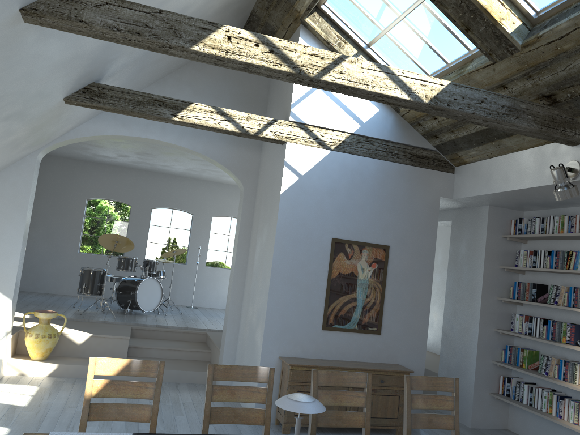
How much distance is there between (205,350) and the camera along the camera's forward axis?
748cm

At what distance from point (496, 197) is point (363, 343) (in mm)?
2274

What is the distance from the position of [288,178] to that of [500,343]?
11.3 feet

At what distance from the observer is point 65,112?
18.0ft

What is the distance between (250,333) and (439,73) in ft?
12.0

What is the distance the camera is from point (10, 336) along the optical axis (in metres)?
6.08

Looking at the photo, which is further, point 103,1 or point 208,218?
point 208,218

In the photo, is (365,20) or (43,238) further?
(43,238)

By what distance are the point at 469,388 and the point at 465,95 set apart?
3914mm

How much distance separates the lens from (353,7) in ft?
18.0

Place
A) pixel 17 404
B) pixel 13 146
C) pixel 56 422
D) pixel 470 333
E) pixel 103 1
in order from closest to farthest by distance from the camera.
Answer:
pixel 103 1 → pixel 56 422 → pixel 17 404 → pixel 13 146 → pixel 470 333

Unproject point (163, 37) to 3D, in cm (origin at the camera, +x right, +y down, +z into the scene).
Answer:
(-85, -121, 338)

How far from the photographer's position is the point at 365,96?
393 cm

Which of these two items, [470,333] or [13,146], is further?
[470,333]

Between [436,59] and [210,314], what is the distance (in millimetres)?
6998

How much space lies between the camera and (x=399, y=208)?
604 centimetres

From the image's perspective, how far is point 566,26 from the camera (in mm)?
3698

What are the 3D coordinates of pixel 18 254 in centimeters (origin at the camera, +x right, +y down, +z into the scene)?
(-322, 44, 596)

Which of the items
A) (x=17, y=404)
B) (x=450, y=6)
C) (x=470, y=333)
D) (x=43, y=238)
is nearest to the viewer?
(x=450, y=6)

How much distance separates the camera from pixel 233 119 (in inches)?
217

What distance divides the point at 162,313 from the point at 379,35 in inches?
258

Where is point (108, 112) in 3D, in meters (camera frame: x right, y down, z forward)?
(-2.29, -1.32, 6.34)

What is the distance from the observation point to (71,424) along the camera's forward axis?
4.71 meters
